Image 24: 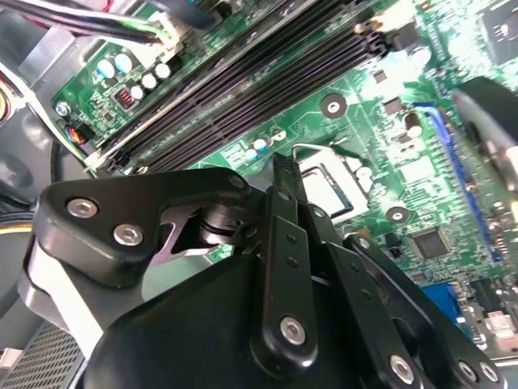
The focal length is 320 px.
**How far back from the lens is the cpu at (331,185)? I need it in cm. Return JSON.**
{"result_cm": 17.0}

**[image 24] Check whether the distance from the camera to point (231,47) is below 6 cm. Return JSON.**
{"result": false}

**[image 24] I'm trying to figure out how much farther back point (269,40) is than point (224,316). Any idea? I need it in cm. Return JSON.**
{"result_cm": 6.1}

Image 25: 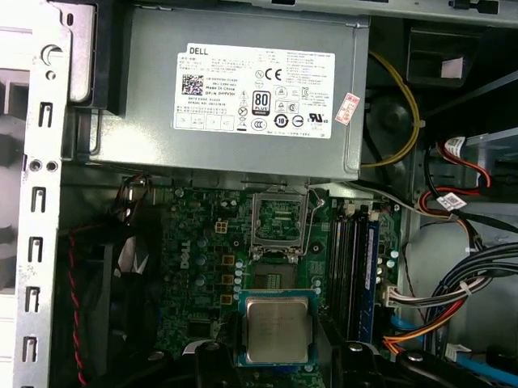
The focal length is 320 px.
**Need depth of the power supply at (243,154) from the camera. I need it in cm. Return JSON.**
{"result_cm": 15.8}

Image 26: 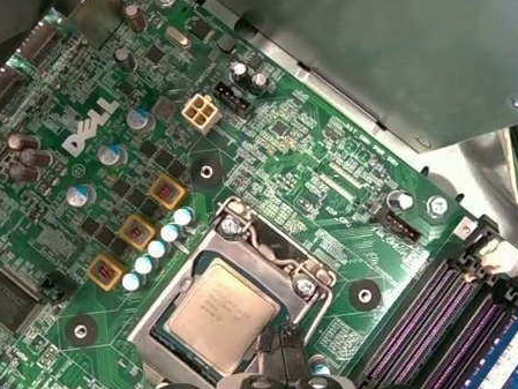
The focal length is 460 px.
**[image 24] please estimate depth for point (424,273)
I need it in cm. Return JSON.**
{"result_cm": 20.5}

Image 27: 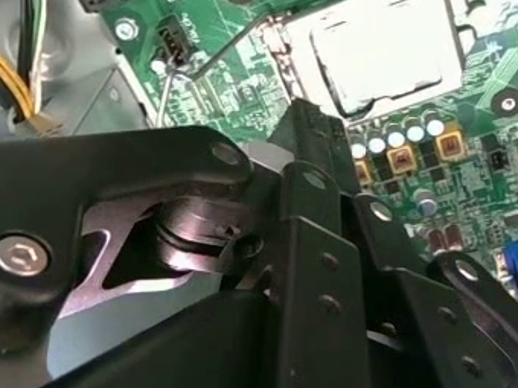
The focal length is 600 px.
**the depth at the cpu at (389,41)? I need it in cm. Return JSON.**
{"result_cm": 20.4}

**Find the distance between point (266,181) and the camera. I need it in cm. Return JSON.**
{"result_cm": 12.2}

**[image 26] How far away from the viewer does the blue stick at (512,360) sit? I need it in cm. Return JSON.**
{"result_cm": 15.2}

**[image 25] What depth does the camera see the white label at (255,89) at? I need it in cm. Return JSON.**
{"result_cm": 15.7}

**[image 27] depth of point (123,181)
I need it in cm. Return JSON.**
{"result_cm": 9.5}

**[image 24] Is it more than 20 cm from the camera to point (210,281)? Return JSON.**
{"result": false}

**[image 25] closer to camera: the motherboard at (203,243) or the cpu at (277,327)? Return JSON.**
{"result": "cpu"}

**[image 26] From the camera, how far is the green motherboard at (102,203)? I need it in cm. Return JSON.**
{"result_cm": 17.4}

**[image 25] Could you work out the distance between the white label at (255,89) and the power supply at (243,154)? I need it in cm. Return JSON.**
{"result_cm": 3.2}

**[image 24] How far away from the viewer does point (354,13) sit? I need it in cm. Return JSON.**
{"result_cm": 12.3}

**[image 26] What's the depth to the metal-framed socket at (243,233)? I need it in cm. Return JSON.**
{"result_cm": 17.1}

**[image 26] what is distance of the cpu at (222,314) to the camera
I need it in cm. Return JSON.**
{"result_cm": 16.7}

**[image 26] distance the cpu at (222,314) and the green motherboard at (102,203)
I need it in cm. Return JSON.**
{"result_cm": 6.2}

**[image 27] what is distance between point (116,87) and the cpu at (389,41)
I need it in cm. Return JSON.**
{"result_cm": 10.3}

